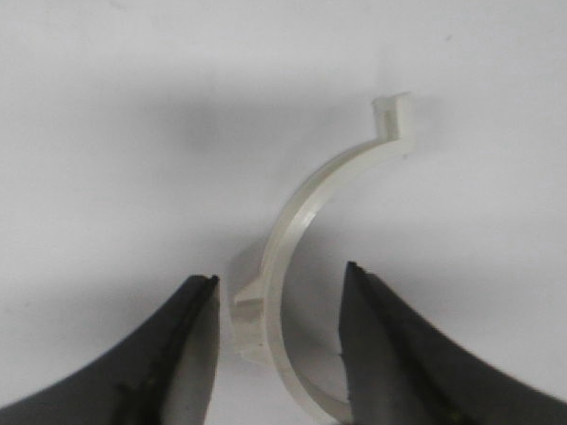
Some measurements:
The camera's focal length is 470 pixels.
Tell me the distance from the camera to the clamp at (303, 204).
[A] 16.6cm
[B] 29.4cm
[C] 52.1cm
A

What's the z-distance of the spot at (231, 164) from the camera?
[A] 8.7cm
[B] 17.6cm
B

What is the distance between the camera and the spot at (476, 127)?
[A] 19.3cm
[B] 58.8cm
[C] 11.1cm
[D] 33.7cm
A

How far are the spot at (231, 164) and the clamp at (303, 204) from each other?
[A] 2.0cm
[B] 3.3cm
B

